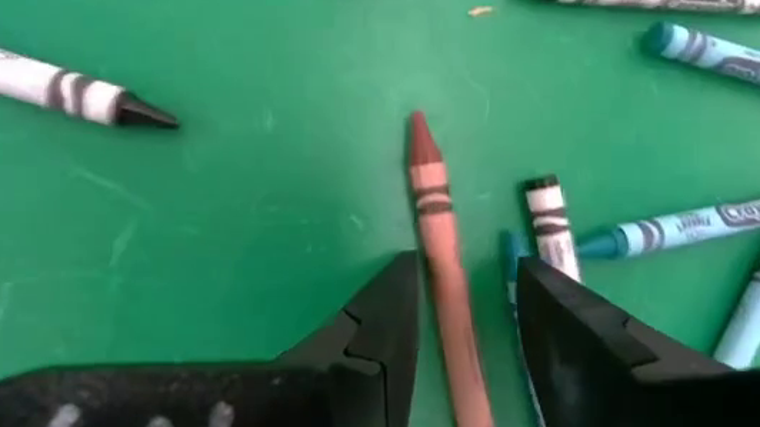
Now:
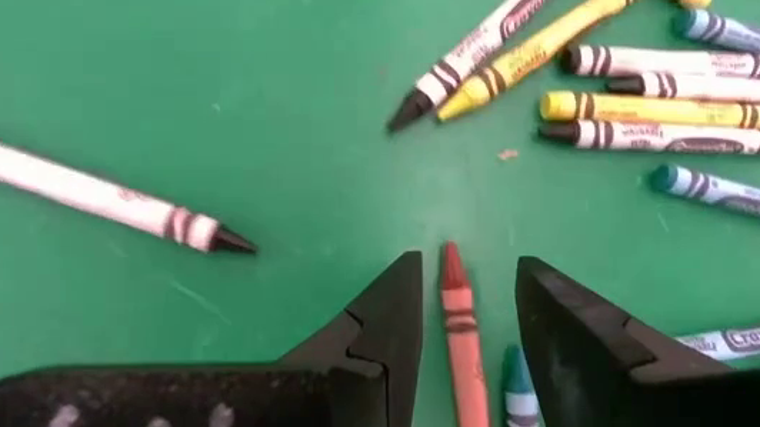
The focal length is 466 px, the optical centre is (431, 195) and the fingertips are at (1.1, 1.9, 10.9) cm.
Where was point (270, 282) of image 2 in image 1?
[198, 163]
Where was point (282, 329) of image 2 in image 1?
[217, 218]
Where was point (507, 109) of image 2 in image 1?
out of view
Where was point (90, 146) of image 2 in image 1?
out of view
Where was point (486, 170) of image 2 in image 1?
[455, 29]
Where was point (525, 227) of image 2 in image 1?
[502, 97]
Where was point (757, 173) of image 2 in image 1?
[758, 34]
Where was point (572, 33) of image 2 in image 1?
out of view
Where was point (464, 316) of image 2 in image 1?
[437, 194]
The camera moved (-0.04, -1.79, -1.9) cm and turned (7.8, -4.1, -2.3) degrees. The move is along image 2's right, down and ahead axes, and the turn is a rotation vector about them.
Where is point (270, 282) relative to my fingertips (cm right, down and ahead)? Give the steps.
Same point in image 1: (198, 163)
Lens distortion: small
Without the rotation = (198, 163) rotated by (-7.8, 4.1, 2.3) degrees = (239, 218)
Parallax in y = 218 − 282 = -64 px
Pixels from centre = 218 − 195 = 23 px
Depth = (focal length × move down − pixels from centre × move ahead) / parallax = (466 × (-1.79) − 23 × (-1.9)) / (-64) = (-834.14 − (-43.7)) / (-64) = -790.44 / (-64) = 12.4 cm
Right of the camera = (x − centre x) × depth / focal length = (270 − 431) × 12.4 / 466 = -4.3 cm
Down from the camera = (y − centre y) × depth / focal length = (282 − 195) × 12.4 / 466 = 2.3 cm
Offset = (right, down, depth) − fingertips = (-4.3, 2.3, 12.4) − (1.1, 1.9, 10.9) = (-5.4, 0.4, 1.5) cm
Would closing now pinch that exact spot? no
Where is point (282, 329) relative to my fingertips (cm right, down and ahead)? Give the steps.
Same point in image 1: (217, 218)
Lens distortion: small
Without the rotation = (217, 218) rotated by (-7.8, 4.1, 2.3) degrees = (251, 273)
Parallax in y = 273 − 329 = -56 px
Pixels from centre = 273 − 195 = 78 px
Depth = (focal length × move down − pixels from centre × move ahead) / parallax = (466 × (-1.79) − 78 × (-1.9)) / (-56) = (-834.14 − (-148.2)) / (-56) = -685.94 / (-56) = 12.2 cm
Right of the camera = (x − centre x) × depth / focal length = (282 − 431) × 12.2 / 466 = -3.9 cm
Down from the camera = (y − centre y) × depth / focal length = (329 − 195) × 12.2 / 466 = 3.5 cm
Offset = (right, down, depth) − fingertips = (-3.9, 3.5, 12.2) − (1.1, 1.9, 10.9) = (-5.0, 1.6, 1.3) cm
Would closing now pinch that exact spot? no
